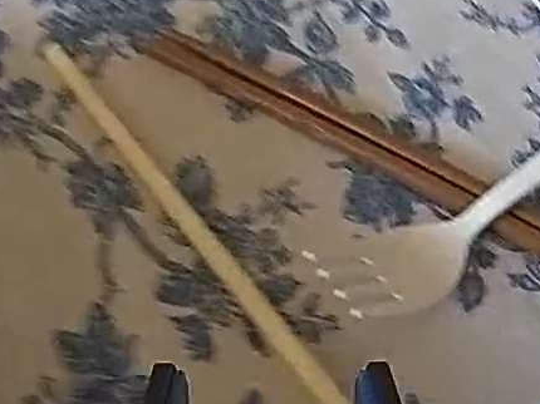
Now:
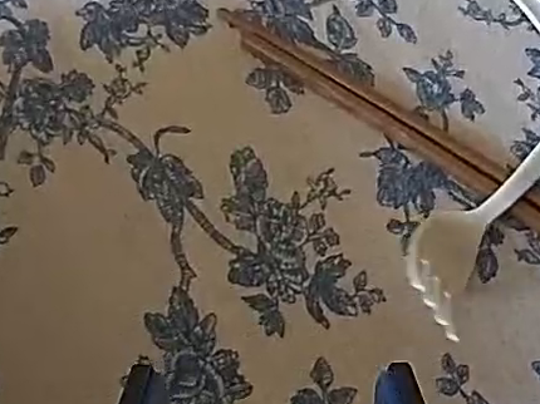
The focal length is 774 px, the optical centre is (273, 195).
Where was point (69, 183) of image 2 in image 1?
[1, 191]
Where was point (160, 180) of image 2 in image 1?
[95, 188]
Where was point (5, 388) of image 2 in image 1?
out of view
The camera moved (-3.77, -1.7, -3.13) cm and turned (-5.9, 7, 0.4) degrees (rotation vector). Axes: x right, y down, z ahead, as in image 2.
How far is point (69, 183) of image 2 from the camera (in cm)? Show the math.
Match in image 1: (1, 191)
Lens distortion: too large to triangulate
Estimated depth ~ 21.7 cm
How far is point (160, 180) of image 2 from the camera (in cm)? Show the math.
Match in image 1: (95, 188)
Lens distortion: small
Without the rotation = (95, 188) rotated by (5.9, -7, -0.4) degrees = (-10, 108)
Shift in x = -10 - 160 = -170 px
Pixels from centre = -10 - 273 = -283 px
Depth = (focal length * move right - pixels from centre * move ahead) / shift = (774 * (-3.77) - (-283) * (-3.13)) / (-170) = (-2917.98 - 885.79) / (-170) = -3803.77 / (-170) = 22.4 cm
